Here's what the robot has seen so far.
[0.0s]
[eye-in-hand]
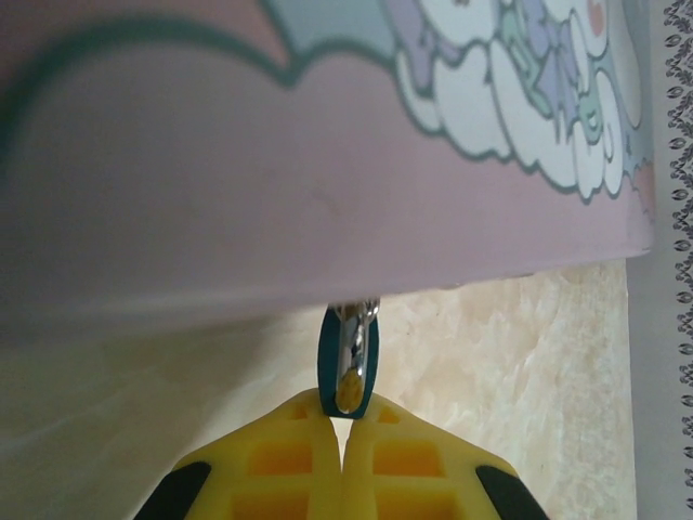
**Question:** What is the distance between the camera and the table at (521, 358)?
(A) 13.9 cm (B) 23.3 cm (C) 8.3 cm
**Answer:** B

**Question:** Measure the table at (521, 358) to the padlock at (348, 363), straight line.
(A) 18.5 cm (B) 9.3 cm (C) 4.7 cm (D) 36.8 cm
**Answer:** A

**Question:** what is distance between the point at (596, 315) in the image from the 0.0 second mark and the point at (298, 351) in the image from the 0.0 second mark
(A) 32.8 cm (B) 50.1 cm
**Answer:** A

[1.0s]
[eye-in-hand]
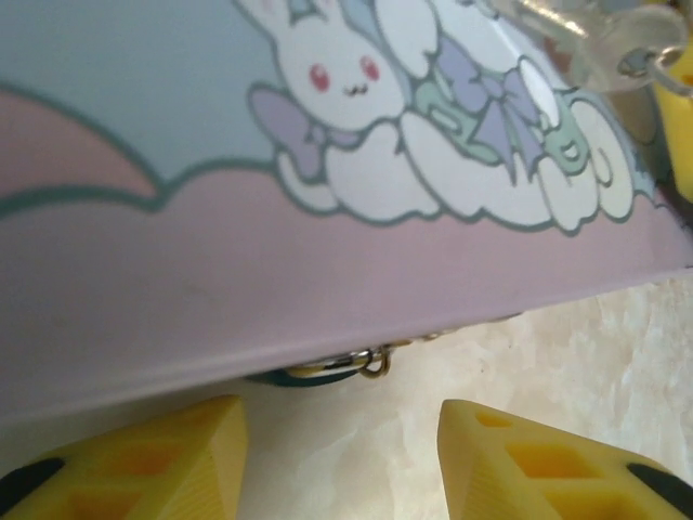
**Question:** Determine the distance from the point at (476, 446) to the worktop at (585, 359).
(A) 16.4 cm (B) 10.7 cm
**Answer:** A

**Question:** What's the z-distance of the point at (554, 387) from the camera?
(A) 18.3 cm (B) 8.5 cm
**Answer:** A

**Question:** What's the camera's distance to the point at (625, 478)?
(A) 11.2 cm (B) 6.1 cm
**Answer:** B

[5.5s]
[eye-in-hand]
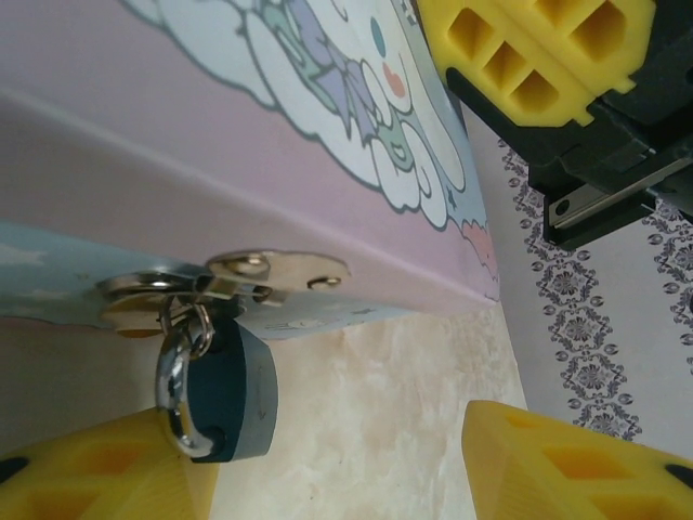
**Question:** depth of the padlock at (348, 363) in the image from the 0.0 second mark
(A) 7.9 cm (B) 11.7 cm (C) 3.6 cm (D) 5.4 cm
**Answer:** A

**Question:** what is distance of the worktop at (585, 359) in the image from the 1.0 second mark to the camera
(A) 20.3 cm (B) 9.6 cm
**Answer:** A

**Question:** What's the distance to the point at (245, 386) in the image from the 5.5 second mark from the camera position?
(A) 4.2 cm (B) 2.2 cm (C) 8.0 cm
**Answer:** C

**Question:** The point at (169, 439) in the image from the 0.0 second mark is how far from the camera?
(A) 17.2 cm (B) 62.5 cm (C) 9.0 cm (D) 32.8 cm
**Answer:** C

